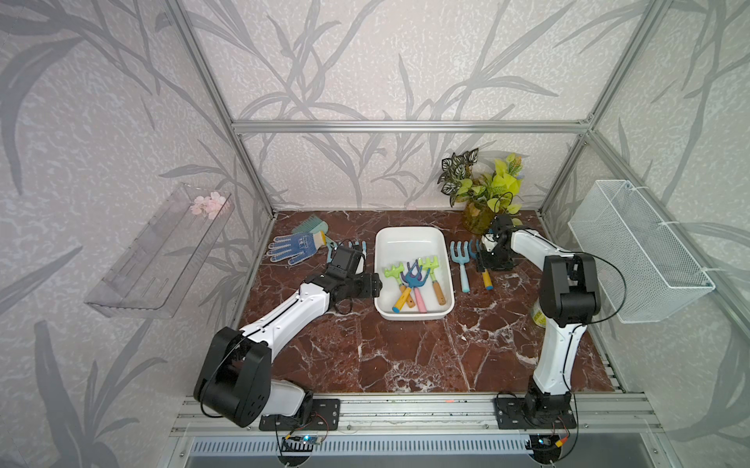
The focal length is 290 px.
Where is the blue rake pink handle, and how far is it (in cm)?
(414, 278), 99.7 cm
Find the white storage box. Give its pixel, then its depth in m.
(397, 244), 1.111 m
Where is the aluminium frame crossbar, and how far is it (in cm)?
(242, 128), 95.1 cm
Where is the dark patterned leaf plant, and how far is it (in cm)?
(455, 168), 105.5 cm
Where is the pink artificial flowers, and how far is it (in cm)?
(215, 206), 76.6 cm
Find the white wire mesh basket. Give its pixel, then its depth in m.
(633, 275), 0.788 m
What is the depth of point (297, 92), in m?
0.894
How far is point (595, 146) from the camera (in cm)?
95.0
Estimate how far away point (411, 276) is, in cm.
100.9
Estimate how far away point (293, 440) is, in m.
0.722
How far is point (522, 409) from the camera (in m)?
0.749
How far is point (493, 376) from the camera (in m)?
0.817
